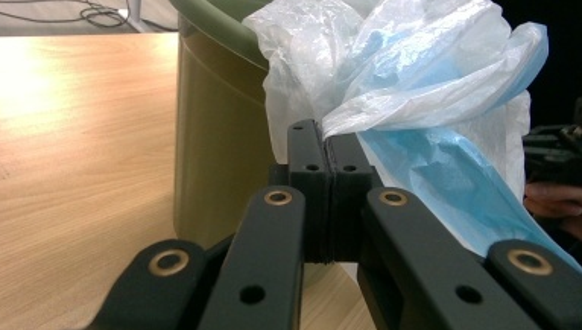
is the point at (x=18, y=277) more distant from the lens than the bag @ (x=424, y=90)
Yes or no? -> Yes
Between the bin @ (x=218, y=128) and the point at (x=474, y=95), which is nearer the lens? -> I'd say the point at (x=474, y=95).
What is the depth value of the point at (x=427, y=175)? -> 13.3 cm from the camera.
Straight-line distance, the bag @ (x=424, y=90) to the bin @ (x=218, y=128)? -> About 10.6 cm, straight-line.
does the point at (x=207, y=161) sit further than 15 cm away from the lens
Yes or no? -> Yes
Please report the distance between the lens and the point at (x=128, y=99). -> Around 40.0 cm.
